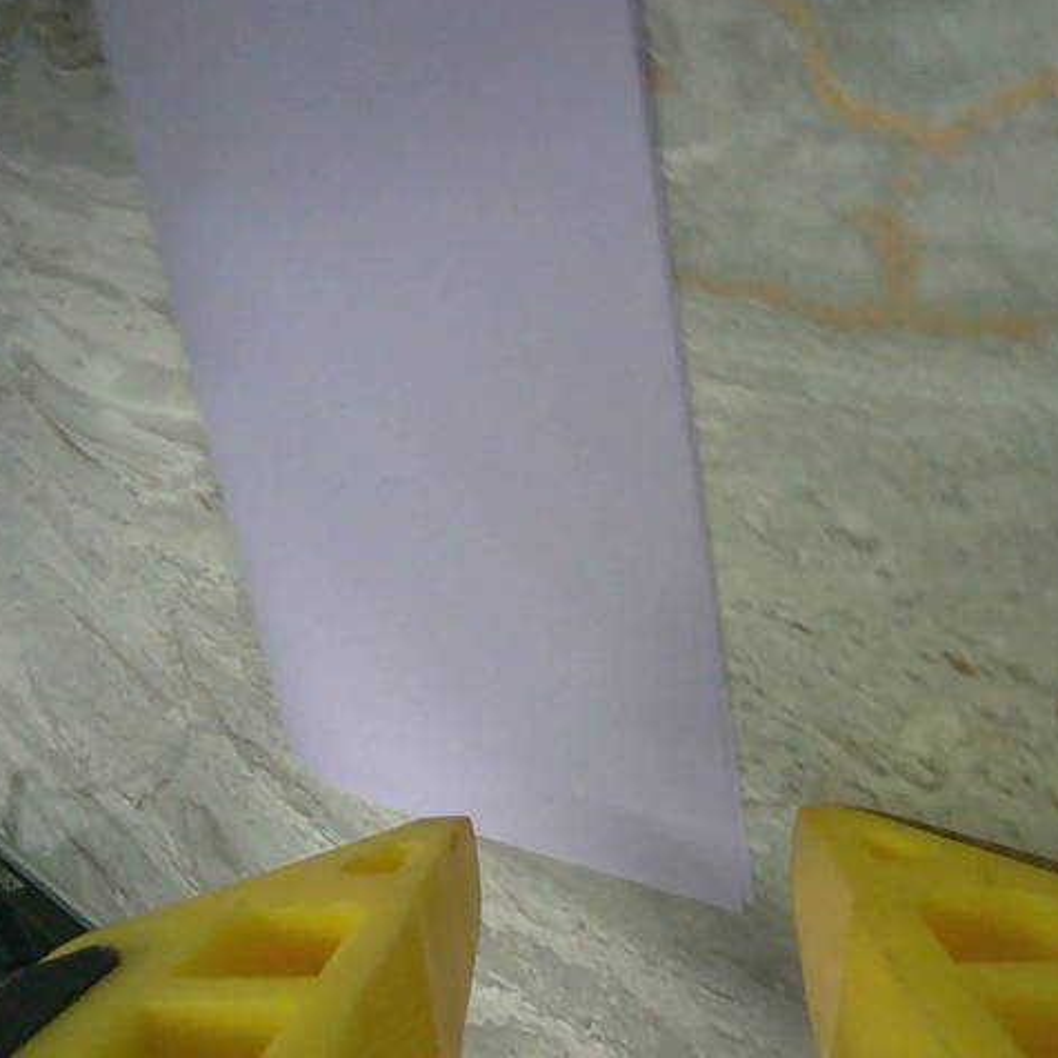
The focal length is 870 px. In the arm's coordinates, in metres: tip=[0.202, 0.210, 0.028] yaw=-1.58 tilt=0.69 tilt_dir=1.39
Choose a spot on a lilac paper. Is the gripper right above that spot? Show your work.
Lilac paper: pixel (405, 192)
Spot straight below the gripper: (712, 788)
Gap right in the image ≈ -0.043 m
Gap up in the image ≈ 0.069 m
Image right, in the arm's axes = (cos(yaw), sin(yaw)) = (cos(-1.58), sin(-1.58)) = (-0.009, -1.000)
Image up, in the arm's axes = (-sin(yaw), cos(yaw)) = (1.000, -0.009)
Move = gap right × image right + gap up × image up = -0.043 × (-0.009, -1.000) + 0.069 × (1.000, -0.009) = (0.069, 0.042) m
Goal = tip + move = (0.202, 0.210) + (0.069, 0.042) = (0.271, 0.252) m
Distance to move = √(0.069² + 0.042²) = 0.081 m
Lined up (within 0.02 m)? 0.081 ≥ 0.02, so no
